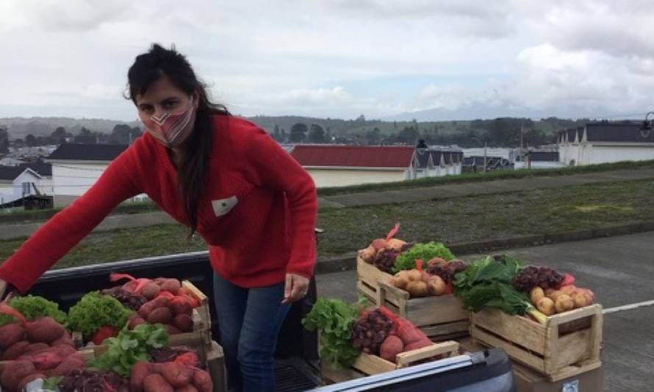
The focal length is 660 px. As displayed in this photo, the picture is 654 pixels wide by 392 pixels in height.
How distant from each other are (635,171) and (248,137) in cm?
1900

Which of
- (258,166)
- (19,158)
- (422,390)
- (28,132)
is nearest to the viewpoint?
(422,390)

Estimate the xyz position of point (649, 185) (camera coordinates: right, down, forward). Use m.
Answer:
(7.72, -0.25, 15.90)

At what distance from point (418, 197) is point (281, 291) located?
11.7m

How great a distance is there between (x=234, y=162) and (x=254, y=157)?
9 centimetres

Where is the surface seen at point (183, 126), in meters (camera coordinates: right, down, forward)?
(-0.58, -0.28, 2.67)

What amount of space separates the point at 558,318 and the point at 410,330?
0.83 m

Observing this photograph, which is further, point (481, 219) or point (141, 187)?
point (481, 219)

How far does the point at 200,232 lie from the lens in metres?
2.93

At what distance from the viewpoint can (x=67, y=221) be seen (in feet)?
9.27

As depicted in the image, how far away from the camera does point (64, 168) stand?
174 ft

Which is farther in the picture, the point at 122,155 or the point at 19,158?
the point at 19,158

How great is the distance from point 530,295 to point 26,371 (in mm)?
2710

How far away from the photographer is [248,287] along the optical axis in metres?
3.07

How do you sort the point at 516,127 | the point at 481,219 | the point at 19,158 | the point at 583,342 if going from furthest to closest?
the point at 516,127, the point at 19,158, the point at 481,219, the point at 583,342

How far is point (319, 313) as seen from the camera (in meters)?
3.60

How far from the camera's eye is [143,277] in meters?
4.01

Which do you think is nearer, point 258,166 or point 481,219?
point 258,166

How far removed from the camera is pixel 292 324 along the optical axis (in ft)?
13.6

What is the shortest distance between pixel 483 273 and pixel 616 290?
449 cm

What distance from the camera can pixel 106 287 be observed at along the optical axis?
12.7 ft

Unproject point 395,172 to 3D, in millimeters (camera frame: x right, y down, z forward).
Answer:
(6057, -2073, 58625)

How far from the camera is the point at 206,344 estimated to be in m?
3.01
